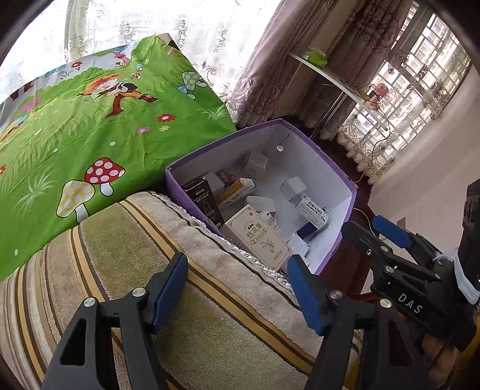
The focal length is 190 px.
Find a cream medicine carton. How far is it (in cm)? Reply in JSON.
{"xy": [257, 236], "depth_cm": 25.0}
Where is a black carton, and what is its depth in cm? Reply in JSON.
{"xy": [204, 197], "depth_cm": 26.0}
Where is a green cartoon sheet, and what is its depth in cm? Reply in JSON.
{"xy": [99, 126], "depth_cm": 23.3}
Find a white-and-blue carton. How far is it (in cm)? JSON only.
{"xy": [312, 213], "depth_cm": 37.7}
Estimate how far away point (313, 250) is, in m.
0.32
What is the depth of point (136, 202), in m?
0.18
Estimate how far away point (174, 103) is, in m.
0.31
